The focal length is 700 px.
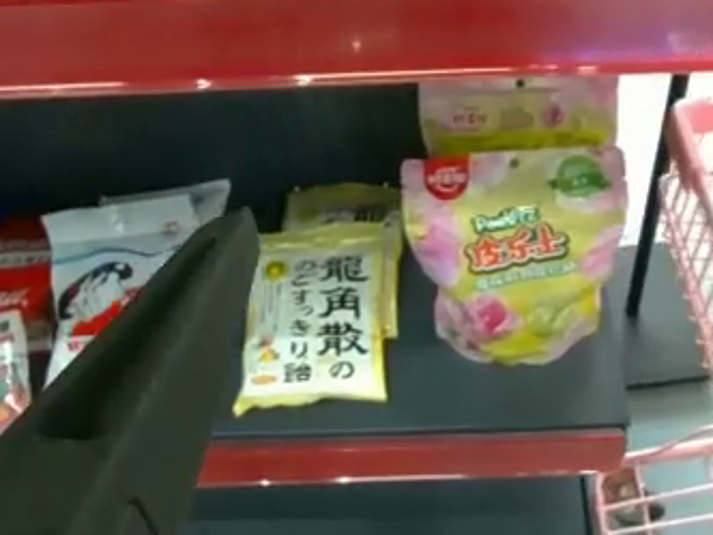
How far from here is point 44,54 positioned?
0.306 meters

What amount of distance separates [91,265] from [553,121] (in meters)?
0.451

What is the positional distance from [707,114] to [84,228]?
1.909 ft

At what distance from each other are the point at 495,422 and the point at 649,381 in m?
0.680

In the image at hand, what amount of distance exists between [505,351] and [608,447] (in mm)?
121

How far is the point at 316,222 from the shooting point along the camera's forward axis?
74.7cm

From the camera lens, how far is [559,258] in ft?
1.788

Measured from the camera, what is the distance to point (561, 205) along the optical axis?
1.721 feet

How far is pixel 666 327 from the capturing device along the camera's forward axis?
122.3 cm

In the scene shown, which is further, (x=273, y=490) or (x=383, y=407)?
(x=273, y=490)

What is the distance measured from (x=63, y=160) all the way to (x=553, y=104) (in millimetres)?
523

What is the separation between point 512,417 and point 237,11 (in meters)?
0.431

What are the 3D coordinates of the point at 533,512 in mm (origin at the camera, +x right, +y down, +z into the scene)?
(238, 328, 925)

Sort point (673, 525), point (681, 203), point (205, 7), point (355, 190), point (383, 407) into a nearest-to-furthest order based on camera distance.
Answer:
1. point (205, 7)
2. point (681, 203)
3. point (383, 407)
4. point (355, 190)
5. point (673, 525)

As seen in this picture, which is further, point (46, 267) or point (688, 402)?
point (688, 402)

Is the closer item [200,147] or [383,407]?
[383,407]

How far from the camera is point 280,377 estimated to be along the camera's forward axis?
63.8 cm

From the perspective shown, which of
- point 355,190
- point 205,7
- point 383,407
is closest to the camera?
point 205,7

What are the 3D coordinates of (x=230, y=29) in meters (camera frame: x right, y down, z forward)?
(-0.047, -0.093, 0.287)

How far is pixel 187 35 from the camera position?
0.957 ft

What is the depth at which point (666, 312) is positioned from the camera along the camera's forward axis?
1244mm

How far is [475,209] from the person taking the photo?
1.770 ft

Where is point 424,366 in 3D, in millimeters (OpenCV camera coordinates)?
(64, 91, 645)
